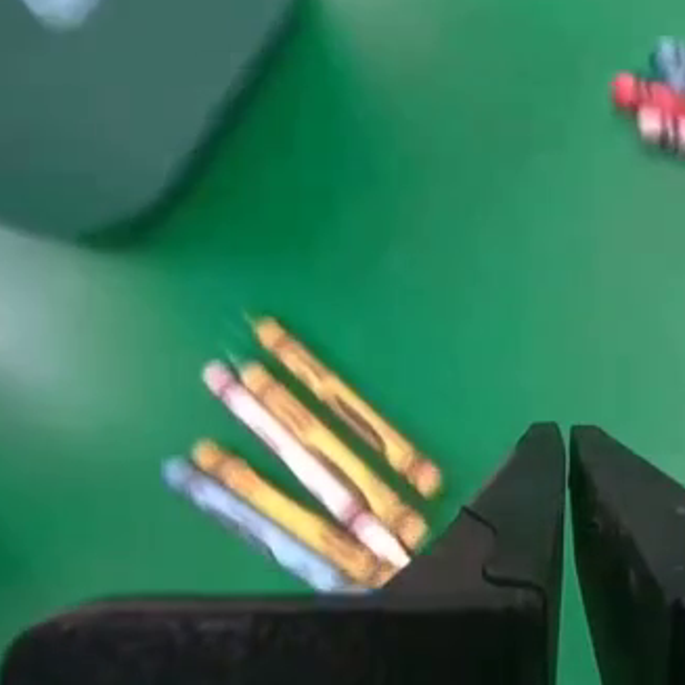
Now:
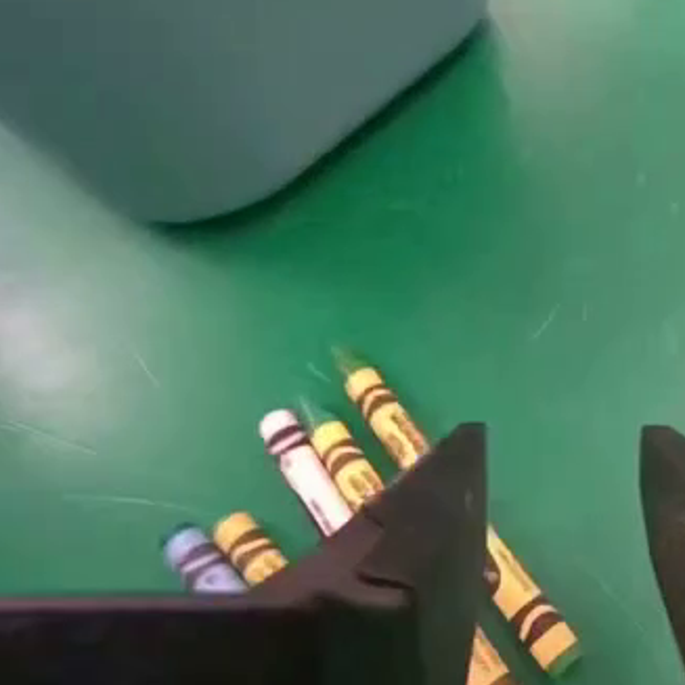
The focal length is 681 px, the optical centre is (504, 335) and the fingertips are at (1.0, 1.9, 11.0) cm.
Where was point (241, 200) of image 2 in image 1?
[137, 204]
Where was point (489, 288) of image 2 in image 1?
[352, 240]
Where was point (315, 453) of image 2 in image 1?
[249, 391]
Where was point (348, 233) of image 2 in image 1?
[233, 213]
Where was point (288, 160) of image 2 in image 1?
[168, 166]
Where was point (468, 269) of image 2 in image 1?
[333, 227]
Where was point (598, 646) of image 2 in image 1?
[456, 473]
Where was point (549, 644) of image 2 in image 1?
[422, 479]
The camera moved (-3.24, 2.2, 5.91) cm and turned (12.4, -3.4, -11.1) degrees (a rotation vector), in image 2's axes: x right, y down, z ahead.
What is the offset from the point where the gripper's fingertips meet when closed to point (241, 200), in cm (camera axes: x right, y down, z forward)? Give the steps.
In image 1: (137, 204)
Lens distortion: small
Corrected for the turn = (137, 204) rotated by (-12.4, 3.4, 11.1) degrees = (213, 293)
Disparity in y = 293 - 200 = 93 px
Pixels from centre = 293 - 335 = -42 px
Depth = (focal length * move down - pixels from centre * move ahead) / disparity = (681 * 2.2 - (-42) * 5.91) / 93 = (1498.2 - (-248.22)) / 93 = 1746.42 / 93 = 18.8 cm
Right of the camera = (x - centre x) * depth / focal length = (241 - 504) * 18.8 / 681 = -7.3 cm
Down from the camera = (y - centre y) * depth / focal length = (200 - 335) * 18.8 / 681 = -3.7 cm
Offset = (right, down, depth) - fingertips = (-7.3, -3.7, 18.8) - (1.0, 1.9, 11.0) = (-8.3, -5.6, 7.8) cm
Between the fingers? no
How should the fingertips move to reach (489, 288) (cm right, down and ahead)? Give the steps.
In image 1: (352, 240)
Lens distortion: small
Corrected for the turn = (352, 240) rotated by (-12.4, 3.4, 11.1) degrees = (402, 364)
Disparity in x = 402 - 489 = -87 px
Pixels from centre = 402 - 504 = -102 px
Depth = (focal length * move right - pixels from centre * move ahead) / disparity = (681 * (-3.24) - (-102) * 5.91) / (-87) = (-2206.44 - (-602.82)) / (-87) = -1603.62 / (-87) = 18.4 cm
Right of the camera = (x - centre x) * depth / focal length = (489 - 504) * 18.4 / 681 = -0.4 cm
Down from the camera = (y - centre y) * depth / focal length = (288 - 335) * 18.4 / 681 = -1.3 cm
Offset = (right, down, depth) - fingertips = (-0.4, -1.3, 18.4) - (1.0, 1.9, 11.0) = (-1.4, -3.2, 7.4) cm
Between the fingers? no
